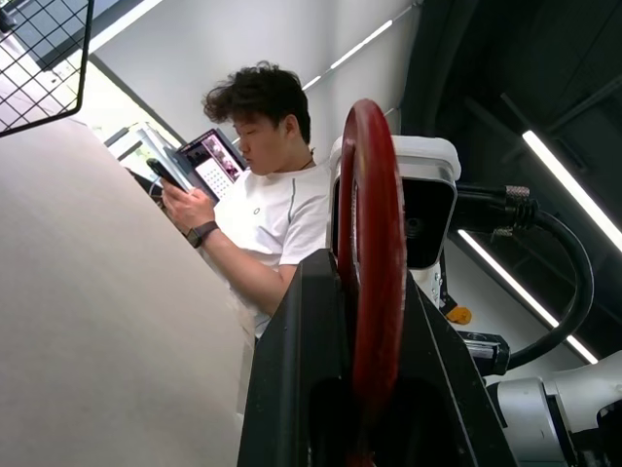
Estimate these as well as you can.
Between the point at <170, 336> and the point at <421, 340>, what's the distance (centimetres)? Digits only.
29.1
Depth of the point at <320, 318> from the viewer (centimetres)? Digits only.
6.7
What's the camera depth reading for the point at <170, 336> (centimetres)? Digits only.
31.5
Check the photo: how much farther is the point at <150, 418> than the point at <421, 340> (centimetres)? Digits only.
15.2
